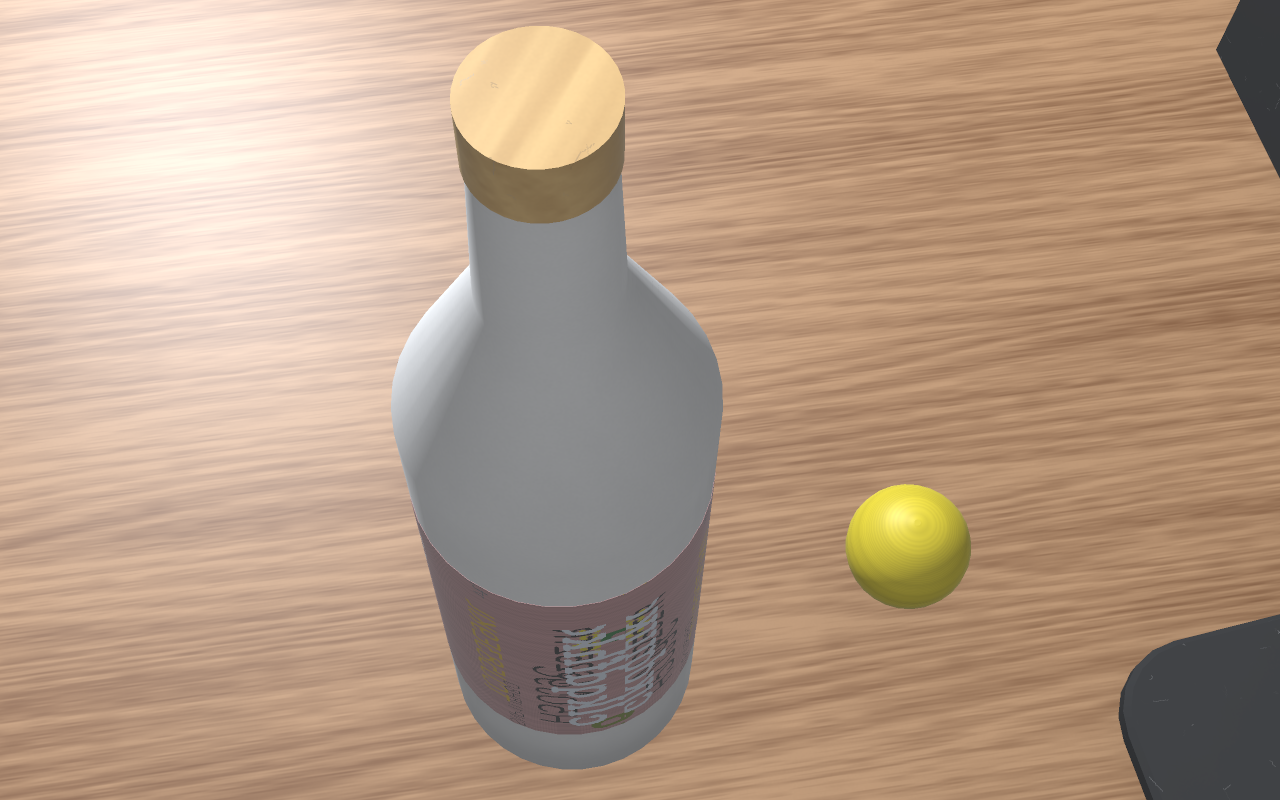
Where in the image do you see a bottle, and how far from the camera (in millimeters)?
[558,422], 366 millimeters

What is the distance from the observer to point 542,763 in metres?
0.554

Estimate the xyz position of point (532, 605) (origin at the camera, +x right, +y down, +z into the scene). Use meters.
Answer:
(-0.026, 0.049, 0.423)

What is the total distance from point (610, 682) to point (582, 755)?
0.069m

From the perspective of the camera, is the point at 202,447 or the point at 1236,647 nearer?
the point at 1236,647

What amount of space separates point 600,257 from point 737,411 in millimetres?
286

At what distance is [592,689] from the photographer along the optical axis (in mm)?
484

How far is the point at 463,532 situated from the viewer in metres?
0.396

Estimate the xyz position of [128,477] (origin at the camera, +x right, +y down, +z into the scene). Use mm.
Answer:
(-172, 26, 599)

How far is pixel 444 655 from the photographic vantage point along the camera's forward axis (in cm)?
57.3

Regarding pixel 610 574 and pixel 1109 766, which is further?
pixel 1109 766

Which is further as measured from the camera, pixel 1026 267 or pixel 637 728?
pixel 1026 267

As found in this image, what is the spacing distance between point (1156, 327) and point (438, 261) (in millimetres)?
256

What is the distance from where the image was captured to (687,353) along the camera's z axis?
389 millimetres

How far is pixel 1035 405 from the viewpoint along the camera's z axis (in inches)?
24.22

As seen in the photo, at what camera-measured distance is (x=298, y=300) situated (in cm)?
63.0

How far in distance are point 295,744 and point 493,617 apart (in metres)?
0.149

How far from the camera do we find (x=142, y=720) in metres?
0.562
